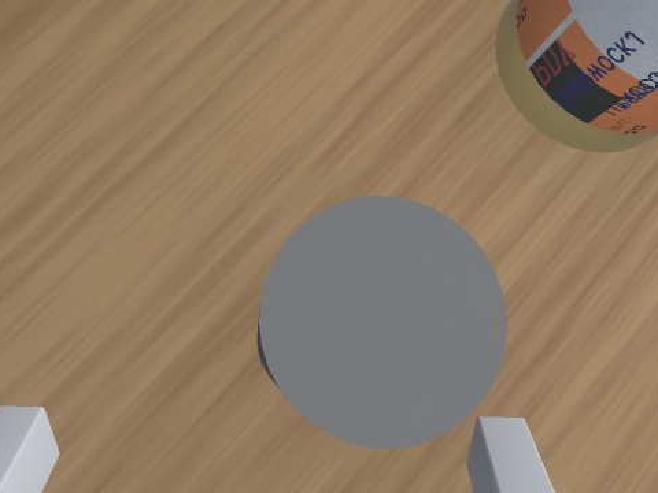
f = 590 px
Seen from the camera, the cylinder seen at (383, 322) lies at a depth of 0.078 meters.
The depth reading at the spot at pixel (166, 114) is 0.165 meters.
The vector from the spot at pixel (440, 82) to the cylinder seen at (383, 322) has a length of 0.119 meters.
